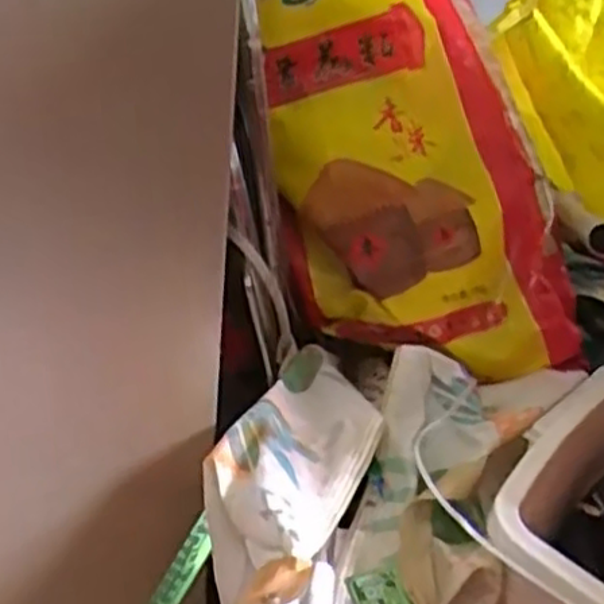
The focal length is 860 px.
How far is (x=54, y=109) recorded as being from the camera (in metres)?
0.45

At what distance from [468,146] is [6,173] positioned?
0.48 metres

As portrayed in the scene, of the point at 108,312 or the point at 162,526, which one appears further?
the point at 162,526

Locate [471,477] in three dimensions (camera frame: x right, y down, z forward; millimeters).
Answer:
(134, 139, 682)

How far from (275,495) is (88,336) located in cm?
17.5

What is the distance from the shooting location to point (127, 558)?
2.457 feet

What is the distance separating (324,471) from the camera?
673mm

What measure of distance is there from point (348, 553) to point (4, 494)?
26.8cm

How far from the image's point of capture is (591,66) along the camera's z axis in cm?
96.7

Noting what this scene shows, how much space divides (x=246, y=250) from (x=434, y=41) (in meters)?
0.29

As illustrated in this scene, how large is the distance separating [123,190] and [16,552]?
337 mm

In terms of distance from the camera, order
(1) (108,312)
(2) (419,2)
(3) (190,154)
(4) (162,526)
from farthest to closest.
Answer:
1. (2) (419,2)
2. (4) (162,526)
3. (1) (108,312)
4. (3) (190,154)

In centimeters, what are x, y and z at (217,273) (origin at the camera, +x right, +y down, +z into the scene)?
(-6.2, -2.1, 62.9)

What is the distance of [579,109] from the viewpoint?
90.4 cm

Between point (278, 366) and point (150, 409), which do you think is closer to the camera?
point (150, 409)

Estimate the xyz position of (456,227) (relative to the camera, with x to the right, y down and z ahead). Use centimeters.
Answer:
(14.3, -6.9, 79.5)

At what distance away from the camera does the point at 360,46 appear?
0.83 metres

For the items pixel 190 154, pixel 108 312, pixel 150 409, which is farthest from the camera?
pixel 150 409

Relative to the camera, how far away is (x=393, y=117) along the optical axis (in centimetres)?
82.3

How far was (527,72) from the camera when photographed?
0.92 meters

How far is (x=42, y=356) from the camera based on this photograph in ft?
2.01

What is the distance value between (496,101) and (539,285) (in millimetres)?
187

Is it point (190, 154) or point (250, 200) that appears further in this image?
point (250, 200)
